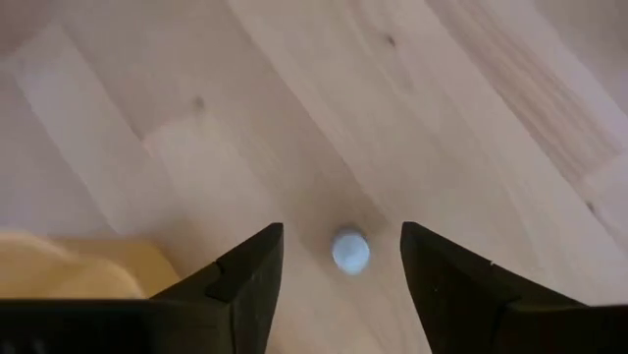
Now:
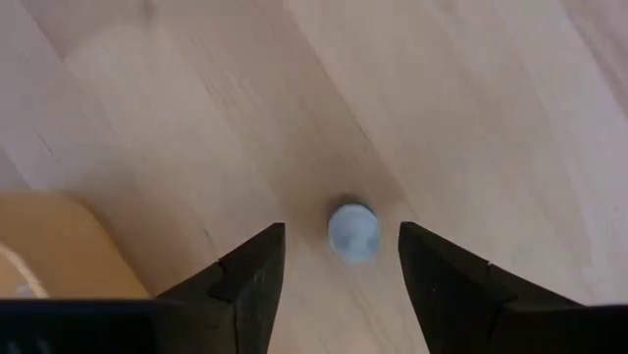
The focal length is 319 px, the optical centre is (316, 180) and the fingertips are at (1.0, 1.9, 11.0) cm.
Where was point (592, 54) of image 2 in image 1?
[511, 109]
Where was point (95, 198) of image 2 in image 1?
[164, 239]
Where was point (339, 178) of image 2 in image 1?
[337, 211]
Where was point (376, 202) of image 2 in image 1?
[366, 228]
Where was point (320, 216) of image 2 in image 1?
[324, 241]
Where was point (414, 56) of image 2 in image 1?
[383, 115]
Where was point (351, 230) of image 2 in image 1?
[347, 248]
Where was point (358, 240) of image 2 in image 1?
[352, 255]
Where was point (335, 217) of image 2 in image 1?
[335, 242]
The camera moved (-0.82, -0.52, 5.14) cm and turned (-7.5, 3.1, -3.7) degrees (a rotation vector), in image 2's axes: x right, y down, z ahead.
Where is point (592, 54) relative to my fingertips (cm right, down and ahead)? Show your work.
Same point in image 1: (511, 109)
Lens distortion: small
With the camera's turn undone = (511, 109) rotated by (7.5, -3.1, 3.7) degrees = (500, 79)
Parallax in x = 500 - 592 = -92 px
Pixels from centre = 500 - 316 = 184 px
Depth = (focal length · move right - pixels from centre · move ahead) / parallax = (319 · (-0.82) - 184 · 5.14) / (-92) = (-261.58 - 945.76) / (-92) = -1207.34 / (-92) = 13.1 cm
Right of the camera ≈ 11.5 cm
Down from the camera ≈ -5.3 cm
From the fingertips = (right, down, depth) - fingertips = (11.5, -5.3, 13.1) - (1.0, 1.9, 11.0) = (10.5, -7.2, 2.1) cm
Between the fingers? no
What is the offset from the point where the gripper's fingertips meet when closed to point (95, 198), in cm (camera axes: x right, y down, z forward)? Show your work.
Same point in image 1: (164, 239)
Lens distortion: small
With the camera's turn undone = (164, 239) rotated by (7.5, -3.1, 3.7) degrees = (142, 187)
Parallax in x = 142 - 95 = 47 px
Pixels from centre = 142 - 316 = -174 px
Depth = (focal length · move right - pixels from centre · move ahead) / parallax = (319 · (-0.82) - (-174) · 5.14) / 47 = (-261.58 - (-894.36)) / 47 = 632.78 / 47 = 13.5 cm
Right of the camera = (x - centre x) · depth / focal length = (95 - 316) · 13.5 / 319 = -9.4 cm
Down from the camera = (y - centre y) · depth / focal length = (198 - 180) · 13.5 / 319 = 0.8 cm
From the fingertips = (right, down, depth) - fingertips = (-9.4, 0.8, 13.5) - (1.0, 1.9, 11.0) = (-10.4, -1.1, 2.5) cm
Between the fingers? no
